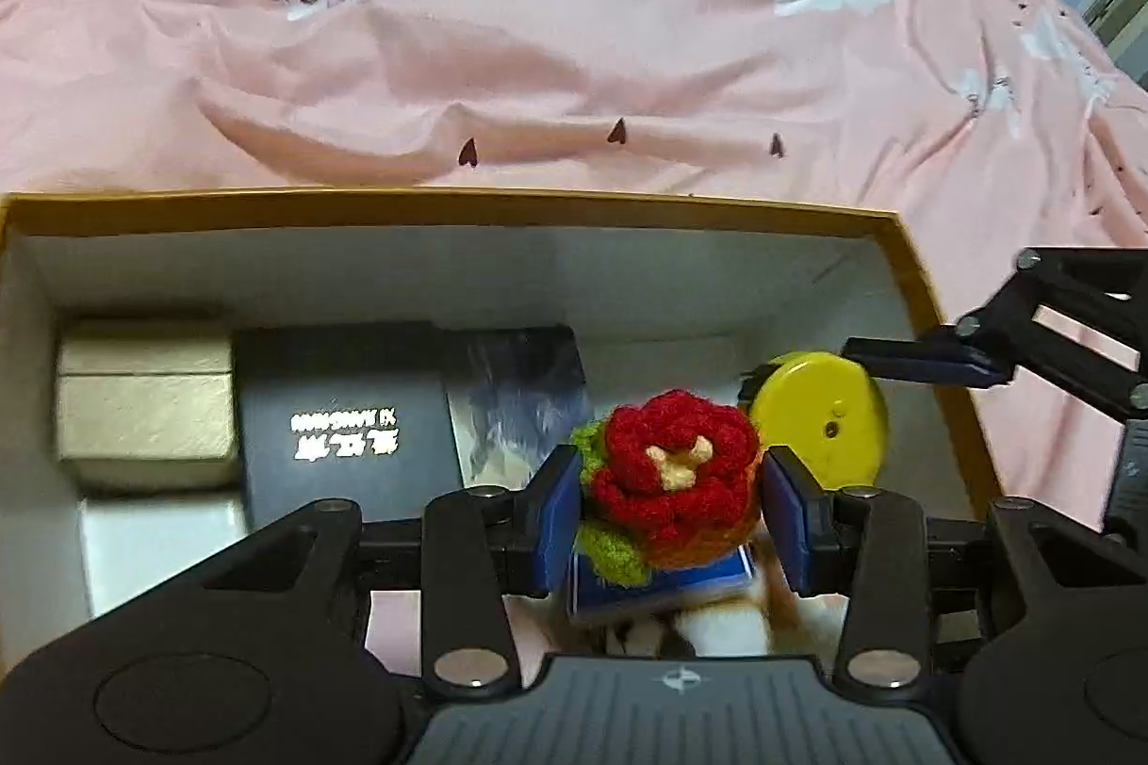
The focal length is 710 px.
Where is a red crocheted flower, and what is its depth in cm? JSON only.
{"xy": [684, 488], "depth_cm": 13.4}
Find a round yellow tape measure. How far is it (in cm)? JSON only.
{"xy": [815, 403], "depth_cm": 21.1}
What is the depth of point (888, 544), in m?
0.09
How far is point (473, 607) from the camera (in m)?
0.07
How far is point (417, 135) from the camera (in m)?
0.31
